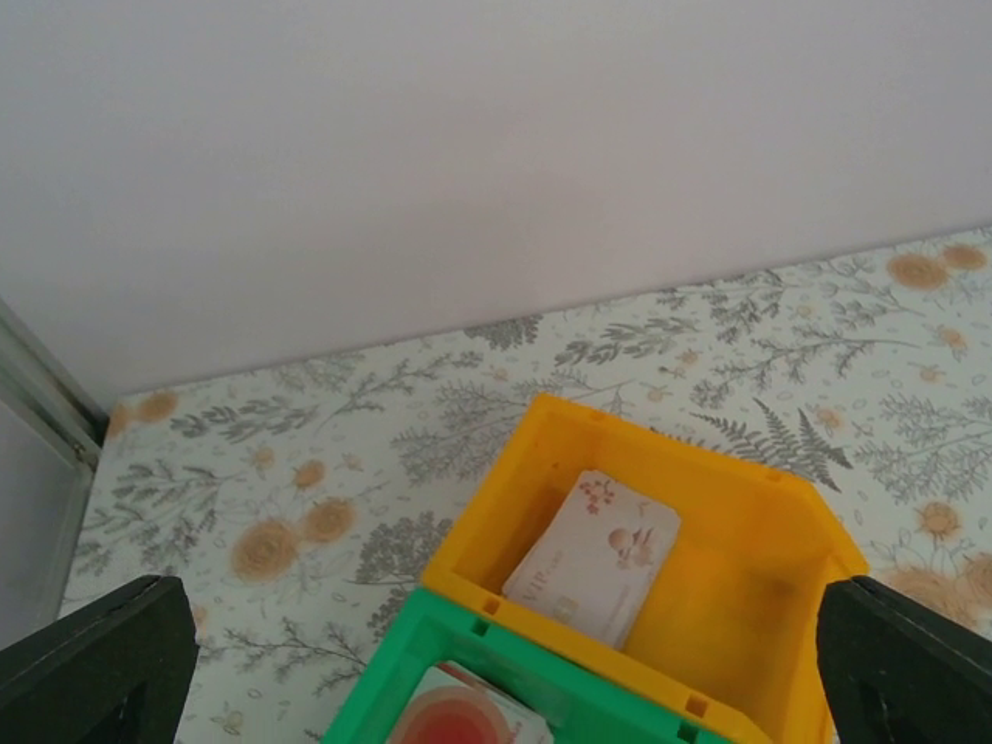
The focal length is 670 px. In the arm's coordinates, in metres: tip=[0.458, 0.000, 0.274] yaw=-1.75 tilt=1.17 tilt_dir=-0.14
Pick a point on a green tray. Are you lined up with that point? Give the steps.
Green tray: pixel (594, 712)
Spot straight below the gripper: below the image
Offset right in the image ≈ 0.014 m
Offset up in the image ≈ 0.038 m
Image right, in the arm's axes = (cos(yaw), sin(yaw)) = (cos(-1.75), sin(-1.75)) = (-0.178, -0.984)
Image up, in the arm's axes = (-sin(yaw), cos(yaw)) = (0.984, -0.178)
Move = offset right × image right + offset up × image up = 0.014 × (-0.178, -0.984) + 0.038 × (0.984, -0.178) = (0.035, -0.021) m
New position = tip + move = (0.458, 0.000) + (0.035, -0.021) = (0.493, -0.021) m
Distance to move = √(0.035² + (-0.021)²) = 0.041 m
Lined up (within 0.02 m)? 0.041 ≥ 0.02, so no
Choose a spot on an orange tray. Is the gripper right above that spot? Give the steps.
Orange tray: pixel (716, 654)
Spot straight below the gripper: below the image
Offset right in the image ≈ 0.079 m
Offset up in the image ≈ 0.080 m
Image right, in the arm's axes = (cos(yaw), sin(yaw)) = (cos(-1.75), sin(-1.75)) = (-0.178, -0.984)
Image up, in the arm's axes = (-sin(yaw), cos(yaw)) = (0.984, -0.178)
Move = offset right × image right + offset up × image up = 0.079 × (-0.178, -0.984) + 0.080 × (0.984, -0.178) = (0.065, -0.092) m
New position = tip + move = (0.458, 0.000) + (0.065, -0.092) = (0.523, -0.092) m
Distance to move = √(0.065² + (-0.092)²) = 0.113 m
Lined up (within 0.02 m)? 0.113 ≥ 0.02, so no
